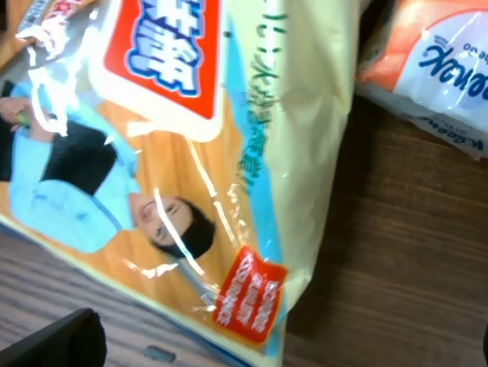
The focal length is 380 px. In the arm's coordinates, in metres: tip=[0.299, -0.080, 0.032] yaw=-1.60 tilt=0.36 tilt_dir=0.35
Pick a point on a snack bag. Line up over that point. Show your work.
Snack bag: pixel (155, 135)
Going straight down, the gripper lands at: (299, 306)
Offset right in the image ≈ -0.045 m
Offset up in the image ≈ 0.049 m
Image right, in the arm's axes = (cos(yaw), sin(yaw)) = (cos(-1.60), sin(-1.60)) = (-0.029, -1.000)
Image up, in the arm's axes = (-sin(yaw), cos(yaw)) = (1.000, -0.029)
Move = offset right × image right + offset up × image up = -0.045 × (-0.029, -1.000) + 0.049 × (1.000, -0.029) = (0.050, 0.044) m
New position = tip + move = (0.299, -0.080) + (0.050, 0.044) = (0.349, -0.036) m
Distance to move = √(0.050² + 0.044²) = 0.067 m
Lined up before moving (within 0.02 m)? 0.067 ≥ 0.02, so no
